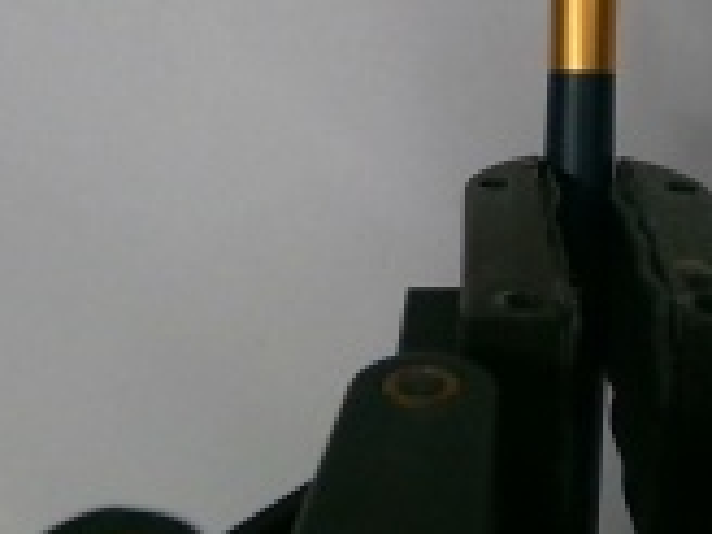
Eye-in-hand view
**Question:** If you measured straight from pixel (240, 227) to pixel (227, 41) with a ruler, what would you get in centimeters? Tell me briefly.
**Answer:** Roughly 2.9 centimeters in a straight line.

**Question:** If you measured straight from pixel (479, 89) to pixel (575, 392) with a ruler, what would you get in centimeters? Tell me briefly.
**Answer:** Roughly 6.9 centimeters in a straight line.

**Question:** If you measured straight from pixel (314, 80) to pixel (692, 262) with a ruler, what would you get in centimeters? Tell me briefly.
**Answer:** Roughly 8.3 centimeters in a straight line.

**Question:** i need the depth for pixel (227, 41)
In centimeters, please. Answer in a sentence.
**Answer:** I'd estimate 14.9 centimeters.

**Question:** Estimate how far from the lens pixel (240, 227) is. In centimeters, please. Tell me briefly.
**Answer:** Looks like 14.8 centimeters.

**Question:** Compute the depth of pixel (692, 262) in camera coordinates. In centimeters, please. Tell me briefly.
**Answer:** About 7.5 centimeters.

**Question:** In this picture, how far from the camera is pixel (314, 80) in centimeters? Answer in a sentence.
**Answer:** It's 14.5 centimeters away.

